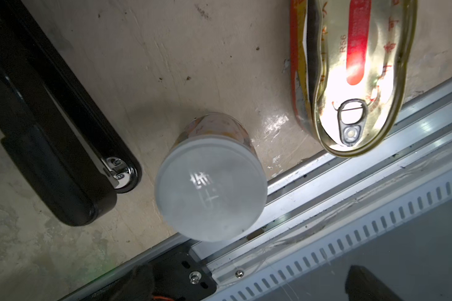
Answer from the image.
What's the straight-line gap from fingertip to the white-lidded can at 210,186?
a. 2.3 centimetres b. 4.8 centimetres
b
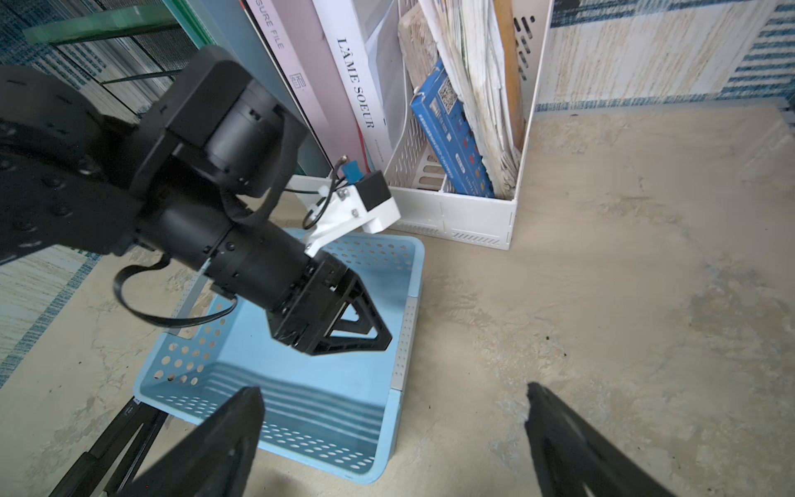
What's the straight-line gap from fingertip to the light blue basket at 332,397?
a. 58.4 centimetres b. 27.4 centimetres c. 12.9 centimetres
b
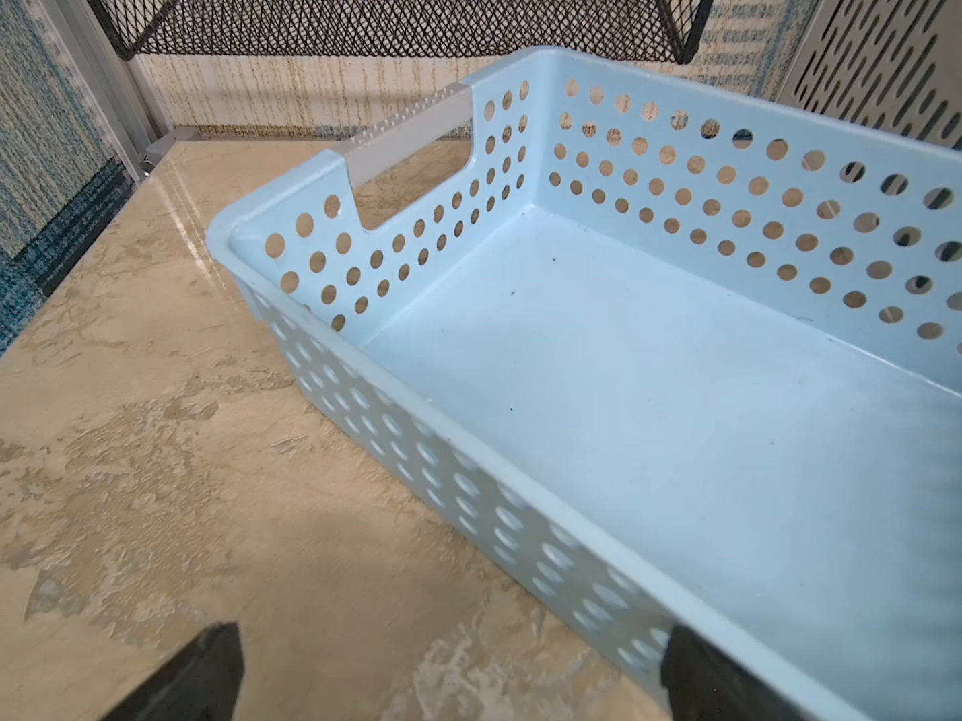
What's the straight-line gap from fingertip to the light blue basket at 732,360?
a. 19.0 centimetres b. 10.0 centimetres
a
